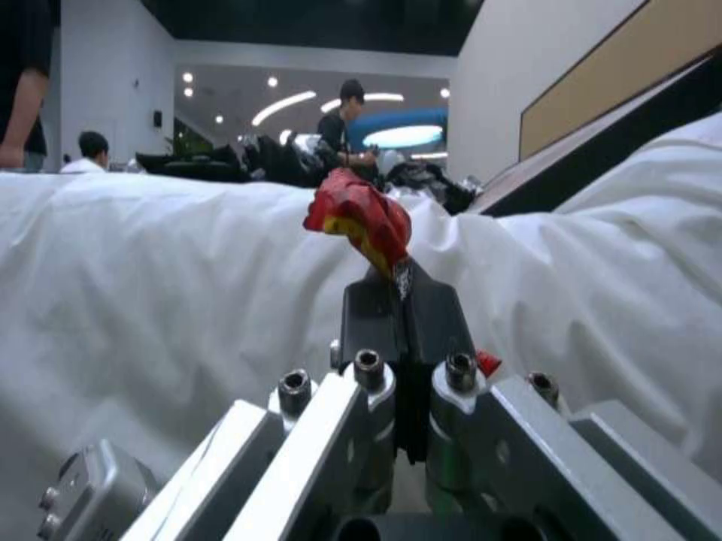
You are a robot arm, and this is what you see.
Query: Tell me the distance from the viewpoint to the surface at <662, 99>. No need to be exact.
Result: Estimated at 23 centimeters.
